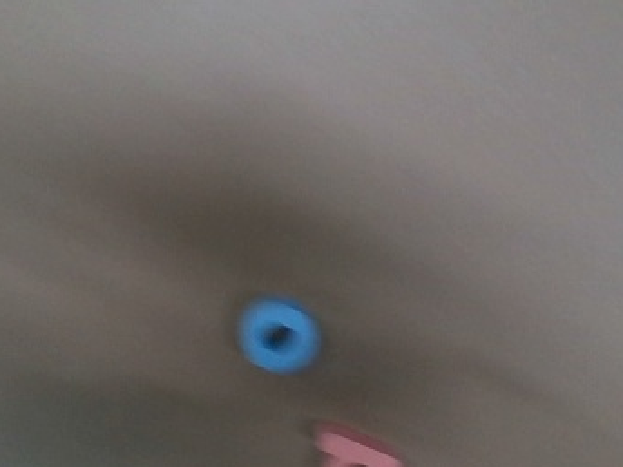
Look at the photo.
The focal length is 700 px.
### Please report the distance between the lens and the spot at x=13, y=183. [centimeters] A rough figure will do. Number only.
23

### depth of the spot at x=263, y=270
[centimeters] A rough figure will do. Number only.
25

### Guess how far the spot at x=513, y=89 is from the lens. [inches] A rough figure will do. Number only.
9

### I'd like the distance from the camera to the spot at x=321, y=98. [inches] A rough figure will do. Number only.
9

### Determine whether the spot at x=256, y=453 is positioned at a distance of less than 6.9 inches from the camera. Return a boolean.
False

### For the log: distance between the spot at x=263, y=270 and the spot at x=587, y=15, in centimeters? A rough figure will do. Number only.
14

